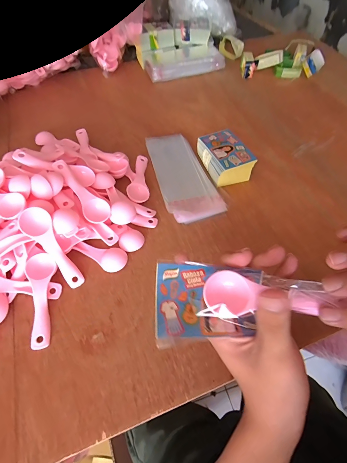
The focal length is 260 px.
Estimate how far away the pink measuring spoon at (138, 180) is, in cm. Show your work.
Opposite edges: (138, 155), (140, 203)
Actual size across the view ≈ 8.3 cm
Apparent size = √((140 - 138)² + (203 - 155)²) = 48 px
Distance = focal length · actual size / apparent size = 260 · 8.3 / 48 = 45.0 cm
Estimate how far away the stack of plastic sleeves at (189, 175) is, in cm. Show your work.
Opposite edges: (172, 135), (200, 220)
Actual size across the view ≈ 15.9 cm
Apparent size = √((200 - 172)² + (220 - 135)²) = 89 px
Distance = focal length · actual size / apparent size = 260 · 15.9 / 89 = 46.4 cm
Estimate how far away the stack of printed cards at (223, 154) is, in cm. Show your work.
Opposite edges: (213, 133), (242, 182)
Actual size across the view ≈ 10.1 cm
Apparent size = √((242 - 213)² + (182 - 133)²) = 57 px
Distance = focal length · actual size / apparent size = 260 · 10.1 / 57 = 46.1 cm
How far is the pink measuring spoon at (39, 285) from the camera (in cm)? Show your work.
Opposite edges: (40, 253), (40, 349)
Actual size across the view ≈ 12.1 cm
Apparent size = 349 - 253 = 96 px
Distance = focal length · actual size / apparent size = 260 · 12.1 / 96 = 32.8 cm
